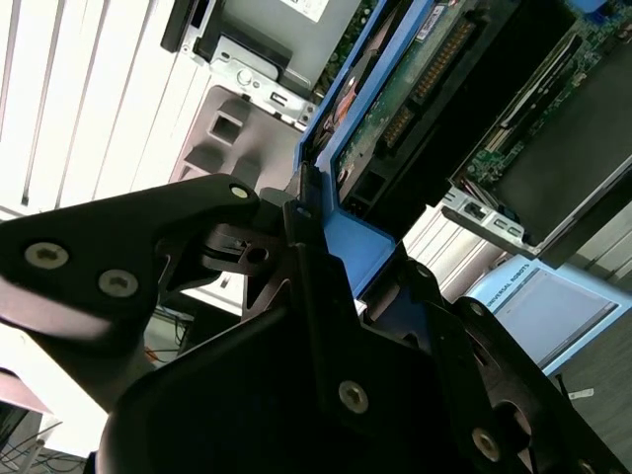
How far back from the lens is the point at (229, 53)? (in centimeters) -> Approximately 25.4 cm.
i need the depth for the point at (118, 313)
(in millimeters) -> Looks like 64 mm.
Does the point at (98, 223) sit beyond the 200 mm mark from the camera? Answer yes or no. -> No.
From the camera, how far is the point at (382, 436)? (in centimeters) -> Looks like 6.5 cm.
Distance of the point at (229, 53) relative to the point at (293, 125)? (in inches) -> I'd say 7.7 in.
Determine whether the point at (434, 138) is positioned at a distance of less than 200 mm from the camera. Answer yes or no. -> Yes.
